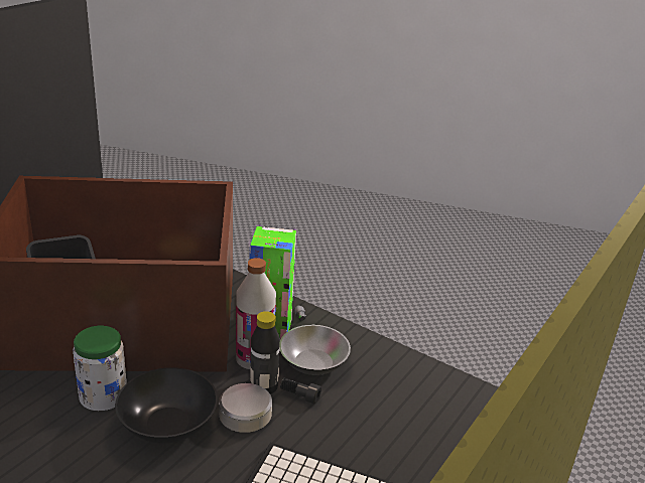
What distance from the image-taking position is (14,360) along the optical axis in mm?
1271

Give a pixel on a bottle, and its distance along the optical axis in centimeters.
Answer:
(265,353), 122.3 centimeters

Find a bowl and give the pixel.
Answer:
[314, 349]

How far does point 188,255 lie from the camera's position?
1.523 metres

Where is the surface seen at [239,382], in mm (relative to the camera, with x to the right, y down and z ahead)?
(-142, 242, 1290)

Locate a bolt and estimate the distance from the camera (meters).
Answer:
[302,389], 1.252 meters

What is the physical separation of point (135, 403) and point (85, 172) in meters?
0.680

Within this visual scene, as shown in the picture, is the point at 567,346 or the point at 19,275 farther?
the point at 19,275

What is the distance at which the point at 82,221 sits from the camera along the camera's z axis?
4.817 feet

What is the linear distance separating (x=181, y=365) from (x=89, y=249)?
257 millimetres

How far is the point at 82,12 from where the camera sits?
1.540 meters

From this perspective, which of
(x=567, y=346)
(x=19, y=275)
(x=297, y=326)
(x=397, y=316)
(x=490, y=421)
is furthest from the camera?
(x=397, y=316)

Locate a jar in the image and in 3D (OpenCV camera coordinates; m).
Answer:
[99, 366], at (-0.343, 0.193, 1.160)

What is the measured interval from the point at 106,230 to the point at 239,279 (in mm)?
283

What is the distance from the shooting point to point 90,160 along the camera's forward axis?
1692 mm

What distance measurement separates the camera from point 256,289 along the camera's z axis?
1.249 metres

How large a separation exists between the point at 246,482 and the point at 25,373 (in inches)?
17.76

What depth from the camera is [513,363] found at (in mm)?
2761

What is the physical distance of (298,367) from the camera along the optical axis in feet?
4.206

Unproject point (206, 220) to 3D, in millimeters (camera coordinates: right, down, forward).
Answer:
(-229, -41, 1485)

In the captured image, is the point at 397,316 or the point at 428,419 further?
the point at 397,316
